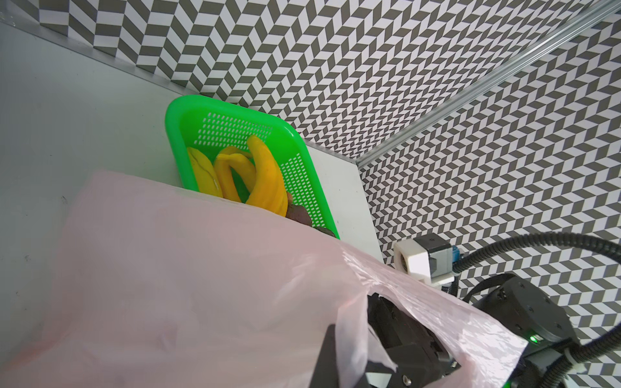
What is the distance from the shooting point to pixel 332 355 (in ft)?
0.238

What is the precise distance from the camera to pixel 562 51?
1.844ft

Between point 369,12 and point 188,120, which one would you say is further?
point 369,12

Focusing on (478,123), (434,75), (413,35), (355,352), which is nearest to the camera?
(355,352)

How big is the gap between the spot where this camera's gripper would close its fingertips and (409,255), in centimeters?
12.6

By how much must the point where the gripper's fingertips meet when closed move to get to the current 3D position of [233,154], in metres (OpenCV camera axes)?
(-0.179, -0.147, 0.296)

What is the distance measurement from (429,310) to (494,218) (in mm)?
634

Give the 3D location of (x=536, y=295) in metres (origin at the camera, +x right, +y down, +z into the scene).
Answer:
(0.218, 0.083, 0.233)

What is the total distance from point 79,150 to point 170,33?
0.219 meters

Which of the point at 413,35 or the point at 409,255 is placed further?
the point at 413,35

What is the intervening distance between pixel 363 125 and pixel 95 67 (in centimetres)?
59.6

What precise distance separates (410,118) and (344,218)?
39.3 centimetres

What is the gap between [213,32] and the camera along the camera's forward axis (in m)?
0.368

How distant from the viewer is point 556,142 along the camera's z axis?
56.5cm

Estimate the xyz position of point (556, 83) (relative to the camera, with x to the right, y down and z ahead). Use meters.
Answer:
(0.582, -0.319, 0.568)

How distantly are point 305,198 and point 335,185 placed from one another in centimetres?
25.9

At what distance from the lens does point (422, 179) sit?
0.771 metres

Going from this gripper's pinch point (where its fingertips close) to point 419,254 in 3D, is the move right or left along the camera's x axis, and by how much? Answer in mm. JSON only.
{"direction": "right", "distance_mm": 78}

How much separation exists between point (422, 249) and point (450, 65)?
1.906 feet

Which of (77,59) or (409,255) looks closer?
(409,255)

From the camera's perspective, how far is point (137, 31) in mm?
341

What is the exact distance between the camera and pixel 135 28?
337 millimetres

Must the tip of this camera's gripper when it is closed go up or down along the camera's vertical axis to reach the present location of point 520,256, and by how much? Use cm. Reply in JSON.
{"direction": "down", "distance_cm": 6.3}

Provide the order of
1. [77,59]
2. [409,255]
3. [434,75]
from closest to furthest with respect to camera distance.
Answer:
1. [409,255]
2. [77,59]
3. [434,75]

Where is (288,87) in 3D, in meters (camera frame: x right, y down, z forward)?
(-0.102, -0.270, 0.503)

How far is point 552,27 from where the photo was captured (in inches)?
21.19

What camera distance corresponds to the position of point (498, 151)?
640 mm
